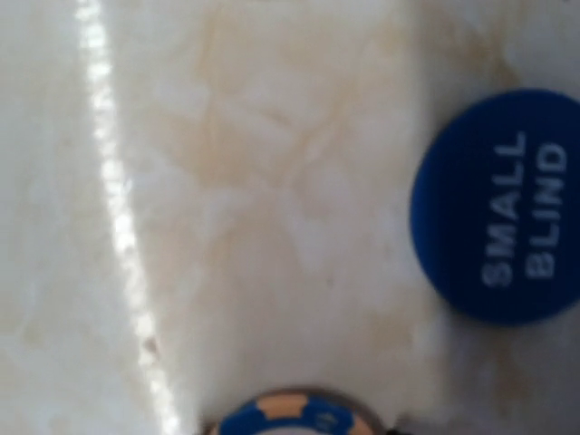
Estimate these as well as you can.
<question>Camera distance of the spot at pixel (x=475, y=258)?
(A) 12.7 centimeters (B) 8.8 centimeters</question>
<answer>B</answer>
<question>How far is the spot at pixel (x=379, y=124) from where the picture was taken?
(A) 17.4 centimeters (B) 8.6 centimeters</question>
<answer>B</answer>
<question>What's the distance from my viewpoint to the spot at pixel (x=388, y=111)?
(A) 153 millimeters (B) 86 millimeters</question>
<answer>B</answer>
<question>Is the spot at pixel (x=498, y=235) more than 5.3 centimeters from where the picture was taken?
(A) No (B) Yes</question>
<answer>B</answer>
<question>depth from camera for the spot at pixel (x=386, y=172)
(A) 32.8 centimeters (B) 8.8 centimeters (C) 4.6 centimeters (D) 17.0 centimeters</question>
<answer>B</answer>
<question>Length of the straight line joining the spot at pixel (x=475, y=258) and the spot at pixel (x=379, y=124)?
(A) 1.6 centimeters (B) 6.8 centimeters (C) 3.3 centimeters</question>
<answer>C</answer>
